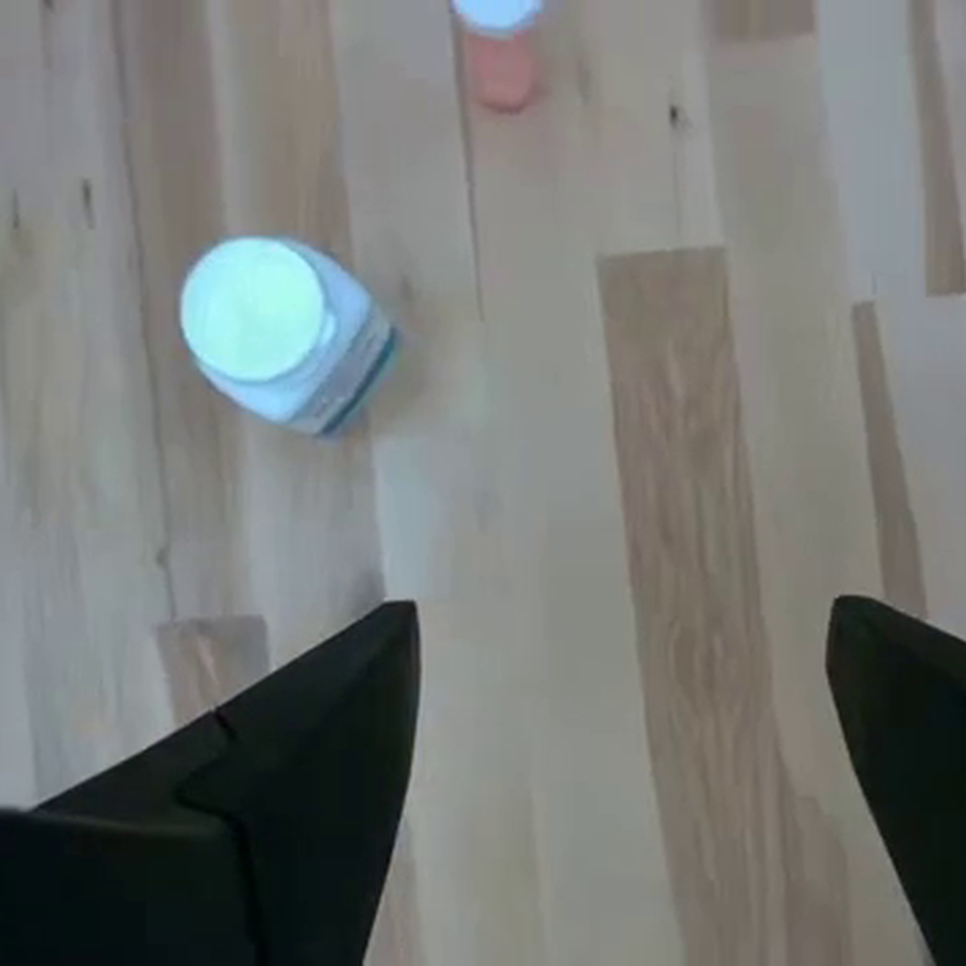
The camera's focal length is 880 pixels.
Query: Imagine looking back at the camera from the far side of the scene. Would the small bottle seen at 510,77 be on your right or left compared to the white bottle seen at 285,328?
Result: Left
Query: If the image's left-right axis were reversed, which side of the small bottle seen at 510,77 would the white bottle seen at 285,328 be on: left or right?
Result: Right
